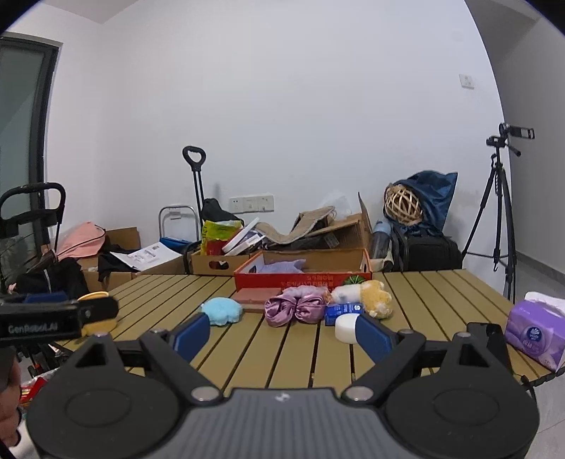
closer to camera: the spot at x=250, y=45 or the spot at x=63, y=282? Reply in plain English.
The spot at x=63, y=282, I think.
closer to camera: the spot at x=310, y=243 or the spot at x=295, y=86? Reply in plain English.
The spot at x=310, y=243, I think.
closer to camera: the spot at x=344, y=386 or the spot at x=464, y=218? Reply in plain English.
The spot at x=344, y=386, I think.
I'd like the distance from the camera to the spot at x=486, y=168. Use cm. Roughly is fine. Reply in plain English.
It's roughly 107 centimeters from the lens.
Estimate the distance that separates the spot at x=344, y=386 and the spot at x=310, y=243. Use cm. Roughly is fine. Reply in plain English.
They're about 59 centimeters apart.
